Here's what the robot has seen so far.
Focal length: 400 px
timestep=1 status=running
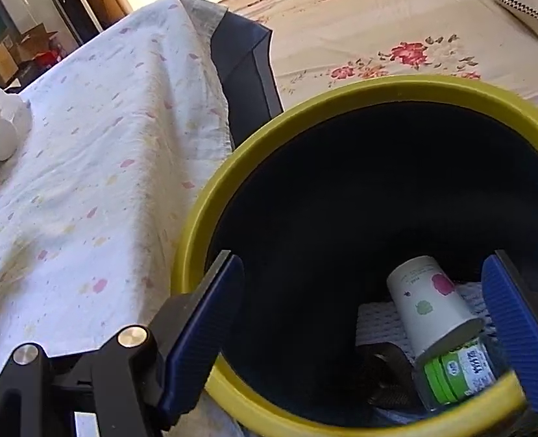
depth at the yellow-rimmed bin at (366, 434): 134 mm
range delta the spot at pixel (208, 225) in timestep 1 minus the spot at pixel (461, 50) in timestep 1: -708 mm
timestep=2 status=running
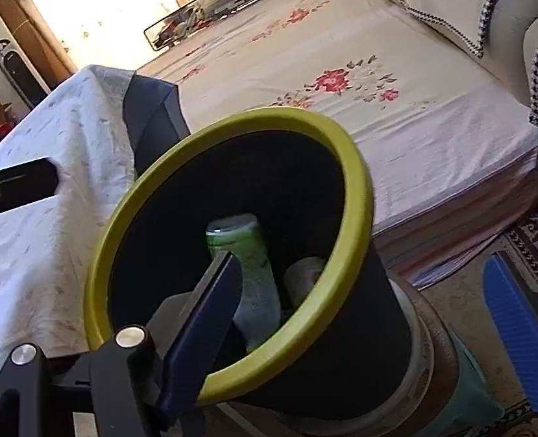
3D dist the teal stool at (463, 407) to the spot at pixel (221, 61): 1690 mm
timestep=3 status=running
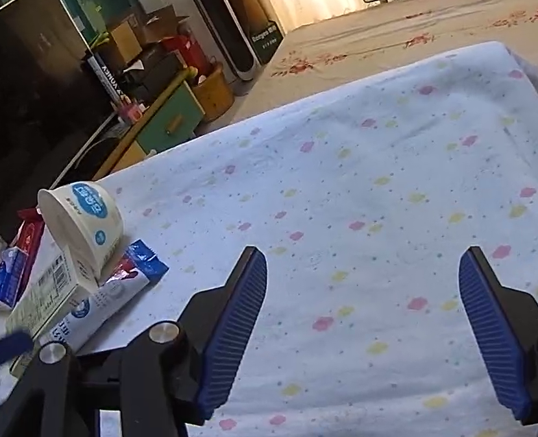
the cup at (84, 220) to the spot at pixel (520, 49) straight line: 1407 mm
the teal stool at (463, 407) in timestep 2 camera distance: 459 mm
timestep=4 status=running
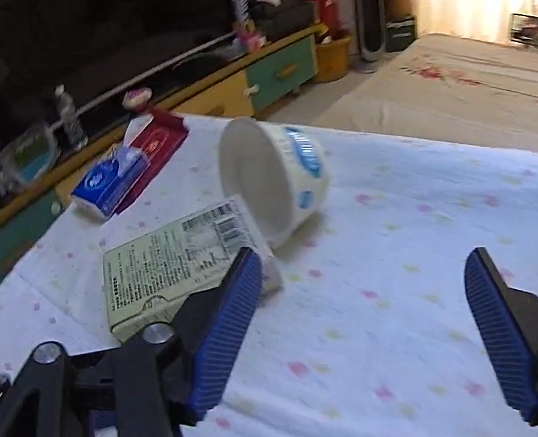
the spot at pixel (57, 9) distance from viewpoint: 1264 mm
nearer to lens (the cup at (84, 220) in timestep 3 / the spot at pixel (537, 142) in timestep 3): The spot at pixel (537, 142) in timestep 3
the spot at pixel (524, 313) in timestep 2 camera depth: 78 mm
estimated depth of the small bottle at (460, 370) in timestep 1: 296 mm
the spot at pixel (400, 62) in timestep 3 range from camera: 1413 mm
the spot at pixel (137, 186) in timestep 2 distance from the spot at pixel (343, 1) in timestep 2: 1607 mm
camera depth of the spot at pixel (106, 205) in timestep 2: 383 mm
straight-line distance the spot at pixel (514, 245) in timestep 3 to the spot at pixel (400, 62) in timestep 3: 1439 mm
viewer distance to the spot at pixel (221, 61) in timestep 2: 1746 mm
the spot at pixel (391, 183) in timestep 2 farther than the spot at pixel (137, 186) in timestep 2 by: 485 mm
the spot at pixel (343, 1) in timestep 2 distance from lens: 1574 mm
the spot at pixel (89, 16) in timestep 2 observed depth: 2456 mm
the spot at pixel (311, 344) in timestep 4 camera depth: 235 mm
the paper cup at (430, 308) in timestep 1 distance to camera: 314 mm
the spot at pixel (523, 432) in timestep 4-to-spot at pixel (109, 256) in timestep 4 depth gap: 132 mm
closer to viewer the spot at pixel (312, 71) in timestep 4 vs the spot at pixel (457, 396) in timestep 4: The spot at pixel (457, 396) in timestep 4
